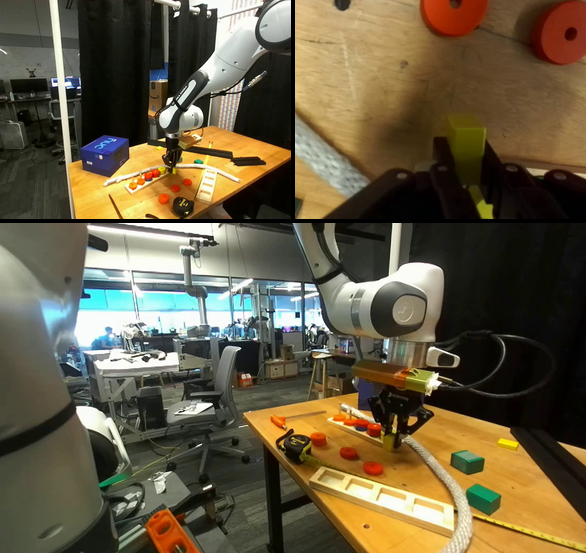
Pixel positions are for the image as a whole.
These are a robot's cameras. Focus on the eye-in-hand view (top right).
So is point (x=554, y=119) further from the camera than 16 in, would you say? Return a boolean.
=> false
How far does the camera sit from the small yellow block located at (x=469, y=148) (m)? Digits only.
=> 0.147
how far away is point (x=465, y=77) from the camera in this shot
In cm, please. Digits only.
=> 17.6
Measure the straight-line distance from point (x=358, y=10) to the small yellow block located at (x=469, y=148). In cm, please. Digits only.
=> 9.5
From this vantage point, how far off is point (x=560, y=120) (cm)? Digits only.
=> 19.6
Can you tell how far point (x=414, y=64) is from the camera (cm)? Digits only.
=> 16.8
